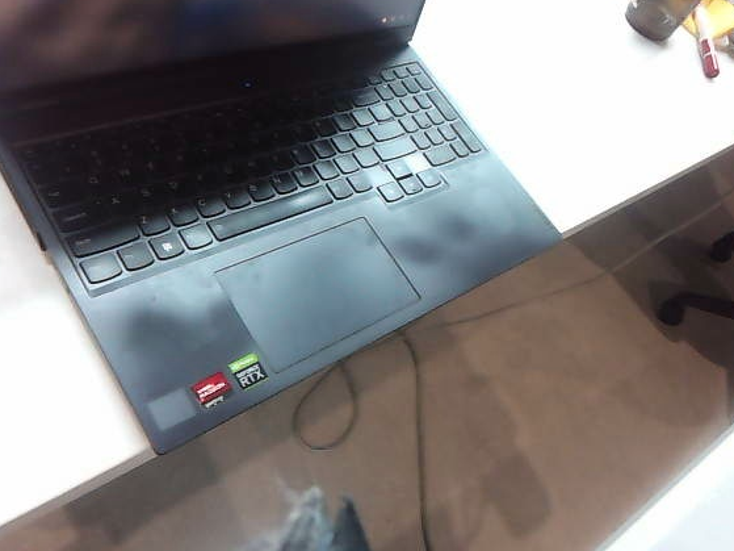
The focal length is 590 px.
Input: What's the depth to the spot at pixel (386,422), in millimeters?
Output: 1188 mm.
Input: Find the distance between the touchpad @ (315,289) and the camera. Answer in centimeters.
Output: 39.3 cm.
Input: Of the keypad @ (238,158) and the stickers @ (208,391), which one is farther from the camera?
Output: The keypad.
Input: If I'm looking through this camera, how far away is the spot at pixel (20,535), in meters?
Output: 0.902 m.
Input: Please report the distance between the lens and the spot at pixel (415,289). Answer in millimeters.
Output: 422 mm.
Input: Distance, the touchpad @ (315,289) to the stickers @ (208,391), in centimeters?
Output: 9.6 cm.
